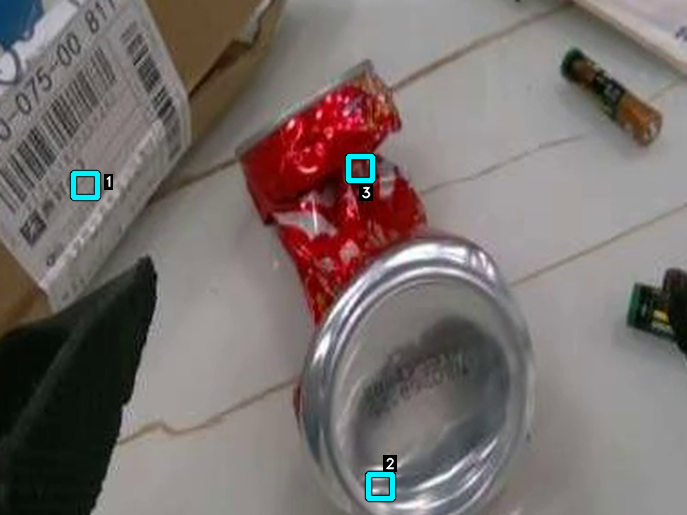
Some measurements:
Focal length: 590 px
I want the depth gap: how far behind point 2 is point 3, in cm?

5.4 centimeters

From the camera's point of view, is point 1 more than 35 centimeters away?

Nope

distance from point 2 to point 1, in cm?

12.5 centimeters

